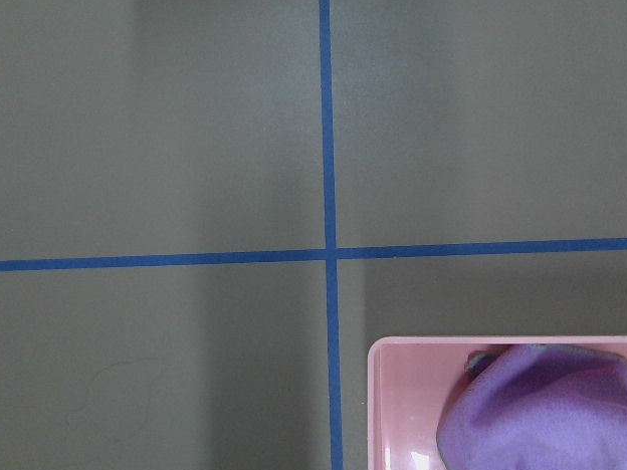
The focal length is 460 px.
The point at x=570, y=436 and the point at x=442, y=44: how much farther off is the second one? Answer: 102 mm
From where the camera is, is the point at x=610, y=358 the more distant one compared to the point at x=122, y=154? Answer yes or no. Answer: no
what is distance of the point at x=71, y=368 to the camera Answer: 427 mm
